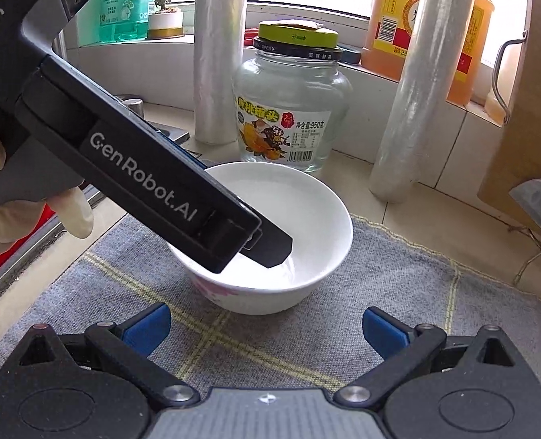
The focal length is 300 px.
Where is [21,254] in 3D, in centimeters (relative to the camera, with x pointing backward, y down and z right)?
(-18.0, 2.5, -20.4)

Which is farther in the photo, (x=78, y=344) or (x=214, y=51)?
(x=214, y=51)

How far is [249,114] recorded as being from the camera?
9.93 inches

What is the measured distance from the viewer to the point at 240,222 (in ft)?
0.247

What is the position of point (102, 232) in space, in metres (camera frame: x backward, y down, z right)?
(-0.217, 0.009, -0.137)

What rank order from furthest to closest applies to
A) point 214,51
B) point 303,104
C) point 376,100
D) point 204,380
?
point 376,100 → point 214,51 → point 303,104 → point 204,380

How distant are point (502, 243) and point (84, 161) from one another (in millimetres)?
369

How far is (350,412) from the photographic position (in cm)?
4.6

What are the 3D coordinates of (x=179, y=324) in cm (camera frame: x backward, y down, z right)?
(-16.6, 6.3, -5.5)

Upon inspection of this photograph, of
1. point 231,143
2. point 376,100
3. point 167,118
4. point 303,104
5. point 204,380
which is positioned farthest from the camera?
point 167,118

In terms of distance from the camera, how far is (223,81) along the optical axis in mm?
292

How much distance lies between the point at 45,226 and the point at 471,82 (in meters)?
0.442

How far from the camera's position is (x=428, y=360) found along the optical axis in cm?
6.8

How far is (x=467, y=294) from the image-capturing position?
0.666ft

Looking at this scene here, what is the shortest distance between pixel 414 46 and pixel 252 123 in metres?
0.160

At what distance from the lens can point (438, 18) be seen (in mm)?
171

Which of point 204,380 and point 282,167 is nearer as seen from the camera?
point 204,380

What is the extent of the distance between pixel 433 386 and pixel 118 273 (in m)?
0.196

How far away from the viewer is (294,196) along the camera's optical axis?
0.680 ft

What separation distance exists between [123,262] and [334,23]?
1.337 ft

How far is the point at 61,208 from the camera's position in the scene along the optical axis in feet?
0.361

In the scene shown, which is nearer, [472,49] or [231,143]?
[472,49]

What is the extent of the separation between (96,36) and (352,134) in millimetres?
516
